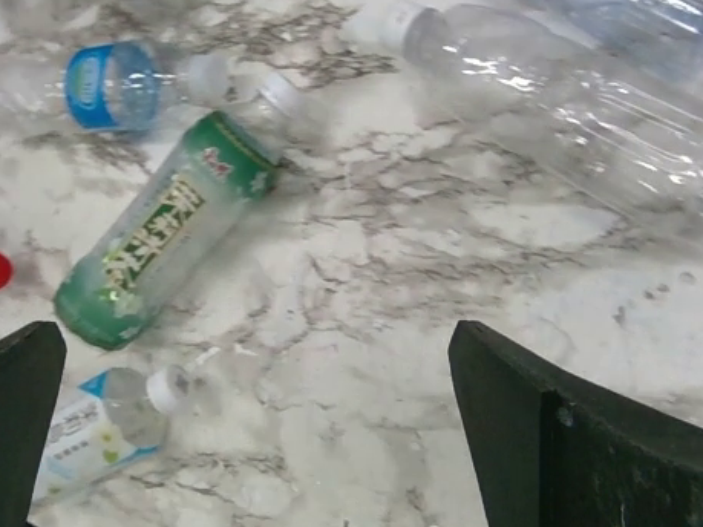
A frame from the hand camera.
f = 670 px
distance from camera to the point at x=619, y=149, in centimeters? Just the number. 37.1
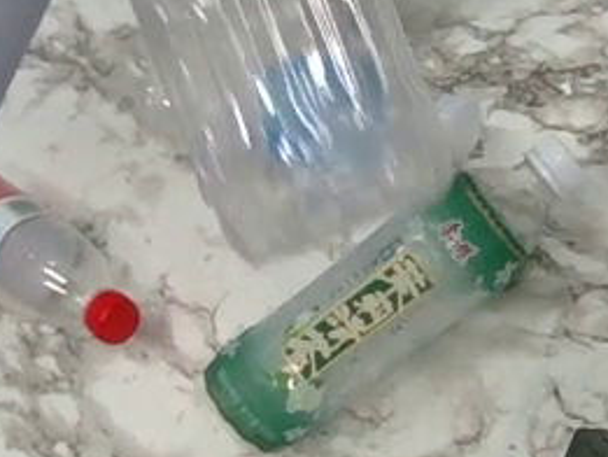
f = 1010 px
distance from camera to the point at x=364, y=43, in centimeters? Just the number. 25.5
